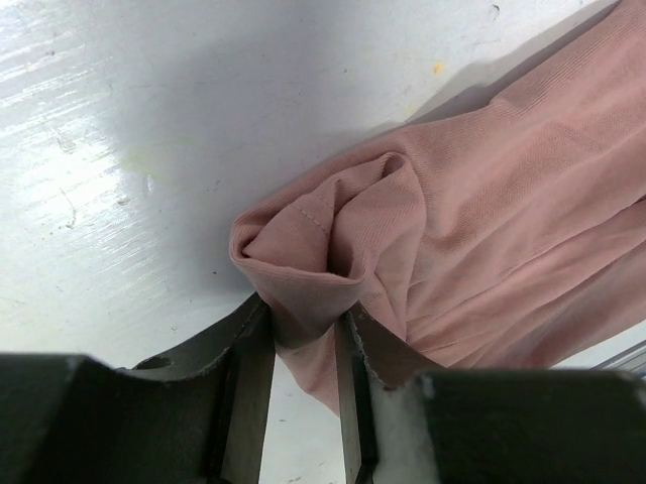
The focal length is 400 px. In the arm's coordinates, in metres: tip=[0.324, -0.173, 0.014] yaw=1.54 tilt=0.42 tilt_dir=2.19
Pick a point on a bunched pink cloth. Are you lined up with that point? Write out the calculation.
Bunched pink cloth: at (333, 251)
Where the gripper would land: (305, 291)
Gap right in the picture: about 0.008 m
Gap up in the picture: about 0.022 m
Picture right, in the arm's axes = (cos(yaw), sin(yaw)) = (cos(1.54), sin(1.54)) = (0.031, 1.000)
Picture up, in the arm's axes = (-sin(yaw), cos(yaw)) = (-1.000, 0.031)
Move = gap right * picture right + gap up * picture up = 0.008 * (0.031, 1.000) + 0.022 * (-1.000, 0.031) = (-0.022, 0.009) m
Goal = tip + move = (0.324, -0.173) + (-0.022, 0.009) = (0.302, -0.164) m
Length of the move = sqrt((-0.022)^2 + 0.009^2) = 0.024 m
Lined up (within 0.02 m)? 0.024 >= 0.02, so no
